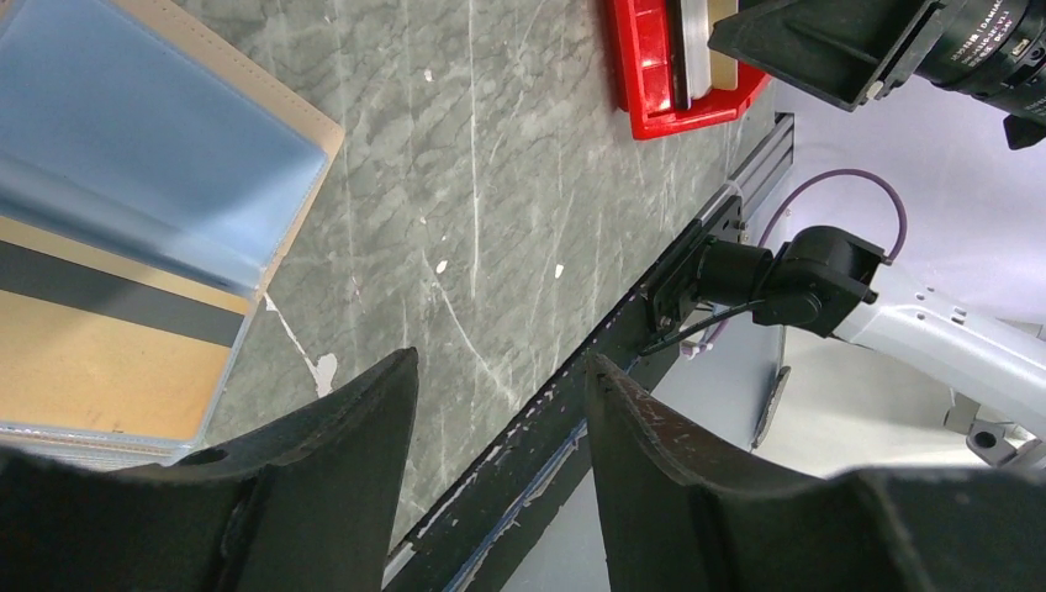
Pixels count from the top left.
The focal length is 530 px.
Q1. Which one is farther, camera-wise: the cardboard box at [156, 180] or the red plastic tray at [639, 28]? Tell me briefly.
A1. Probably the red plastic tray.

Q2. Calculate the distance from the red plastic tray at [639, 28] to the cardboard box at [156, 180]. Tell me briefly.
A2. Somewhere around 27.0 cm.

